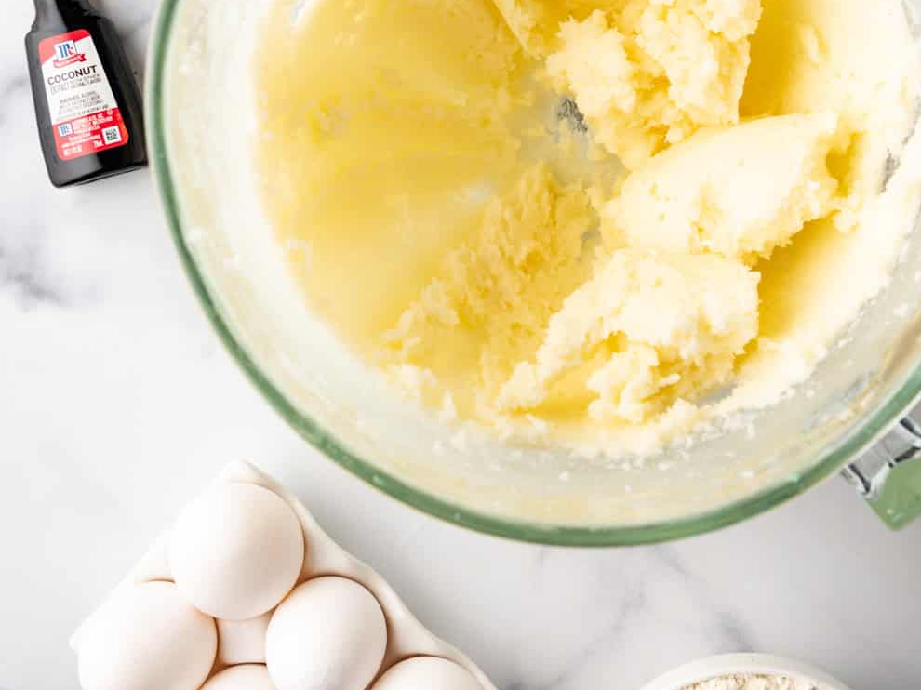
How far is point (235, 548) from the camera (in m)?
0.698
